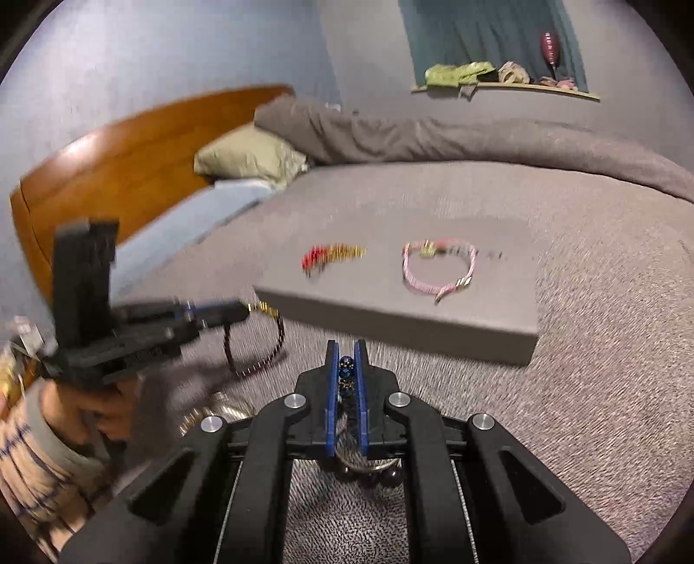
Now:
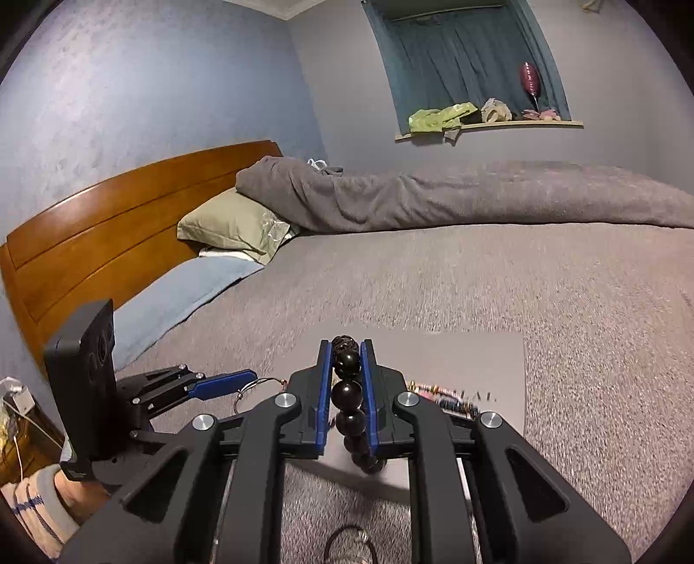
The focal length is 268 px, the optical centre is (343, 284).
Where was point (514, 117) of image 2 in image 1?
[531, 82]
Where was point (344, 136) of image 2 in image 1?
[360, 85]
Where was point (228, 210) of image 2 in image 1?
[246, 143]
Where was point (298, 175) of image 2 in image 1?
[316, 111]
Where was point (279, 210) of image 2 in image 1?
[296, 142]
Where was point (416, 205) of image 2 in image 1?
[430, 141]
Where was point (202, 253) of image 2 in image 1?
[218, 182]
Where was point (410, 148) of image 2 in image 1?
[425, 99]
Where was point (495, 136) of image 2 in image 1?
[510, 96]
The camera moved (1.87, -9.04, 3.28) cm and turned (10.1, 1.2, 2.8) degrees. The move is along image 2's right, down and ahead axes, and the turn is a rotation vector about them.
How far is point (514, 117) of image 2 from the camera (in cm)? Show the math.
Match in image 1: (531, 82)
Lens distortion: too large to triangulate
Depth by eye ~ 160.1 cm
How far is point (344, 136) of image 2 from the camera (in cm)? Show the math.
Match in image 1: (360, 85)
Lens distortion: too large to triangulate
Depth by eye ~ 210.5 cm
